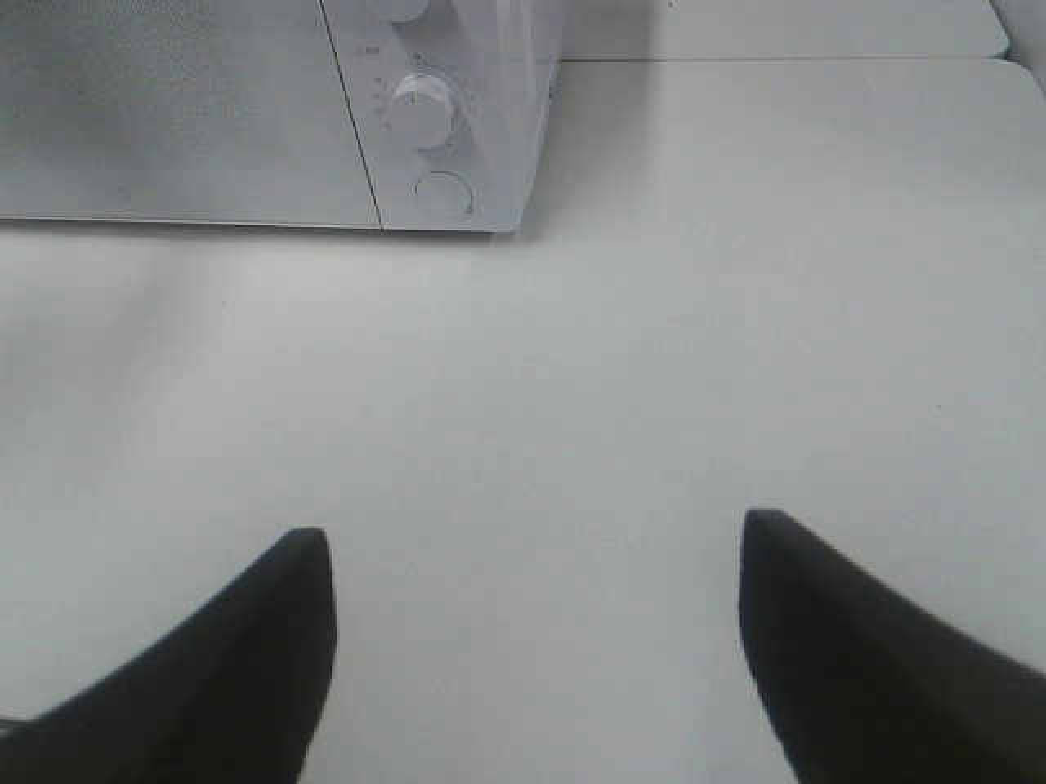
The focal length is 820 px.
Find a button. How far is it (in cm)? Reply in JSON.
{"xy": [443, 196], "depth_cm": 50.1}
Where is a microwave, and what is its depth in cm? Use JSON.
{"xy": [180, 115], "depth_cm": 48.1}
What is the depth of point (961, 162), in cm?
56.6
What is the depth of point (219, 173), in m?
0.51
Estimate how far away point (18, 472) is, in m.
0.44
